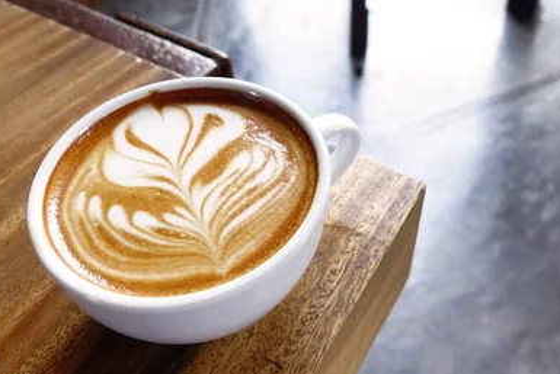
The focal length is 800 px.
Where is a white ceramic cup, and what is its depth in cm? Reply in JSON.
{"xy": [221, 297], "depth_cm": 26.0}
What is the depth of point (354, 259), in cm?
33.4
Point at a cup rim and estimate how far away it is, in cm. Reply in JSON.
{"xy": [195, 296], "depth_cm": 26.0}
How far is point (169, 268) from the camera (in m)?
0.278
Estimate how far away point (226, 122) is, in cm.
32.5
